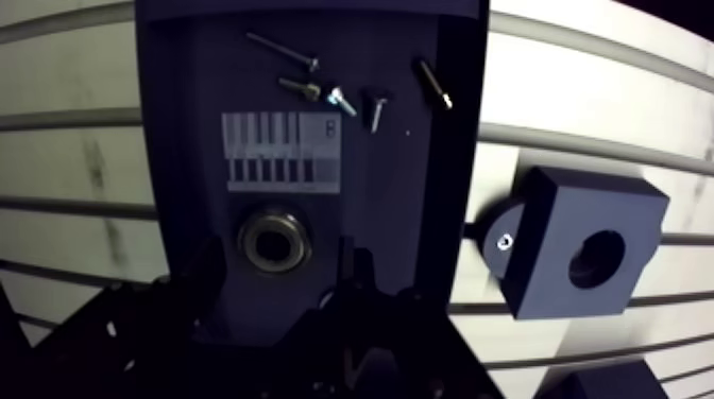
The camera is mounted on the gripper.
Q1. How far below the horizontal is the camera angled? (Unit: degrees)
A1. Approximately 65°

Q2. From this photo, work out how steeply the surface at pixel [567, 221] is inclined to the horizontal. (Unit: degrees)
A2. Approximately 2°

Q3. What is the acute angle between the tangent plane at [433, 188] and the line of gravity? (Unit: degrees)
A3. Approximately 27°

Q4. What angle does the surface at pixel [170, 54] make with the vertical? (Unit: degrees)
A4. Approximately 16°

